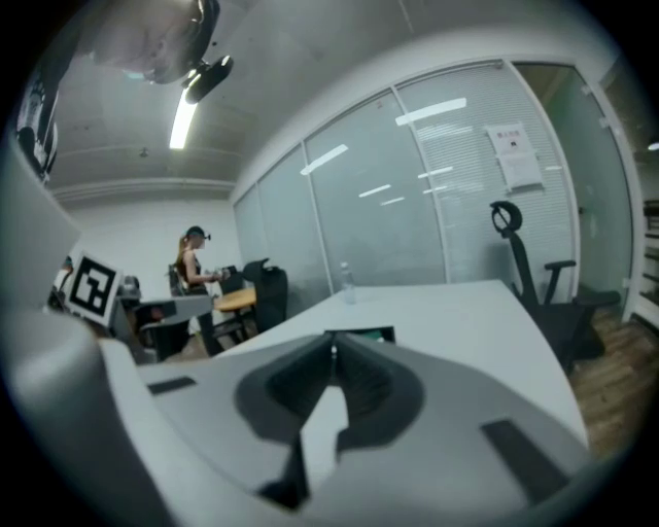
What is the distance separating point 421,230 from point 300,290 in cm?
157.0

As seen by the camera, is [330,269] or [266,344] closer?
[266,344]

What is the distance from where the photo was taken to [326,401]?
0.888 feet

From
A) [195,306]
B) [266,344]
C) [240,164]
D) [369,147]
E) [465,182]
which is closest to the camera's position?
[195,306]

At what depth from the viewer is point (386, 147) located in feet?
3.444

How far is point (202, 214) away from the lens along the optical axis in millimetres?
2549

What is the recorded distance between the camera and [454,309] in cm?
50.1

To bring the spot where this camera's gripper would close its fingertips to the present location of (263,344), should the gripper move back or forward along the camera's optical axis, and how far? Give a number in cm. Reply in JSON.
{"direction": "forward", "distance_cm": 45.1}

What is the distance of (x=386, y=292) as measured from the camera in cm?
88.2

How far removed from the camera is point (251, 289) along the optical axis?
204.5 cm

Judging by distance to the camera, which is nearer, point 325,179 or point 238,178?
point 325,179

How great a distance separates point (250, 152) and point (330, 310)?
2.973 metres

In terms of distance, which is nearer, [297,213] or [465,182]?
[465,182]

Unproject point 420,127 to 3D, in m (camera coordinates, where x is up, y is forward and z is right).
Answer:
(1.015, 0.857, 0.658)

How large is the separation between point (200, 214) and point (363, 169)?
3.262m

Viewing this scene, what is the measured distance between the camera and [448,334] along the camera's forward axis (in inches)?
15.25

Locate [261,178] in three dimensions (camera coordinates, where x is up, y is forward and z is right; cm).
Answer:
(129.6, 212.6, -112.9)

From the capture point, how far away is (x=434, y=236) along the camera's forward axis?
99.6 cm

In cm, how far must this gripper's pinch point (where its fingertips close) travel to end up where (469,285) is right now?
88.9

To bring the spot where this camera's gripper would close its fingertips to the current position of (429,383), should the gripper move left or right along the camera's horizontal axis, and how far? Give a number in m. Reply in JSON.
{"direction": "right", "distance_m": 0.046}

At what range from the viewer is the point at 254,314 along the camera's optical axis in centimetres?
194.8

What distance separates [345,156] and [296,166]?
0.697 metres

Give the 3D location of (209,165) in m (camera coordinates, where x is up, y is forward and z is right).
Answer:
(2.061, 2.472, -2.645)

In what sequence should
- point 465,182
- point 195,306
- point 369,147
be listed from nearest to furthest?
1. point 195,306
2. point 465,182
3. point 369,147

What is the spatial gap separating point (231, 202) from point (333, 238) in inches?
113.77

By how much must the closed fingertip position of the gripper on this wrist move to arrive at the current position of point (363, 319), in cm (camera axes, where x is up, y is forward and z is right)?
(-19.7, 52.8, 13.8)

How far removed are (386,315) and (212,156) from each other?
386.9cm
